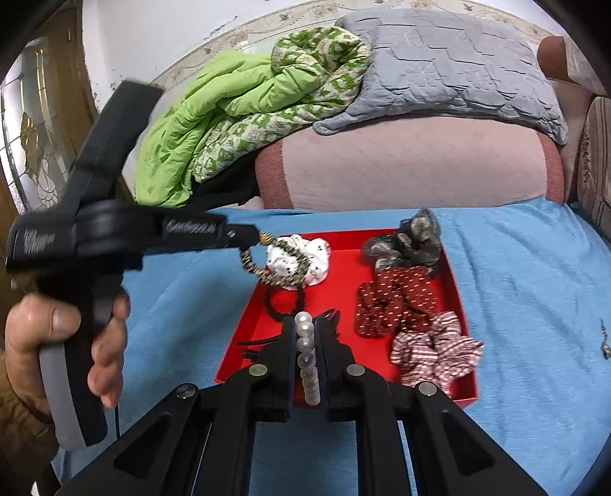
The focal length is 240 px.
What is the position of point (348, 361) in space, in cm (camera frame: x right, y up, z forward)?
(1.9, -3.9, 8.6)

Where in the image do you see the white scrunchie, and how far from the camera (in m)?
(315, 250), 0.297 m

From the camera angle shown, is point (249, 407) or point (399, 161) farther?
point (399, 161)

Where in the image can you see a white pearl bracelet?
[307,362]

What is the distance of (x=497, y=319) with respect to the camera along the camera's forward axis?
18.9cm

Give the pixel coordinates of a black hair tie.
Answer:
(285, 305)

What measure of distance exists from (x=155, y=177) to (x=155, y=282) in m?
0.384

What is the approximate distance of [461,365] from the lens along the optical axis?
13.8 cm

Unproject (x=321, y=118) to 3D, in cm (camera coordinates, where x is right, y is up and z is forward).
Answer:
(4.3, 30.8, 43.1)

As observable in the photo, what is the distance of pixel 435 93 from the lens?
0.306 metres

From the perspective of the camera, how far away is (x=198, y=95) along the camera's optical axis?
0.450m

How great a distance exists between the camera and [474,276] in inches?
9.63

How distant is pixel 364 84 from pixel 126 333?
515mm

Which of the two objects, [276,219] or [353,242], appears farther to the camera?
[276,219]

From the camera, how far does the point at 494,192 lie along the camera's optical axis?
1.145 ft

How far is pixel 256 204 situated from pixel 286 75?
334mm

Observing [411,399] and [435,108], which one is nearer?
[411,399]

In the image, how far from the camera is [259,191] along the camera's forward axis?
56.3cm

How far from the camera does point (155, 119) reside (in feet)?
2.413

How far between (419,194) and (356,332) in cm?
32.9
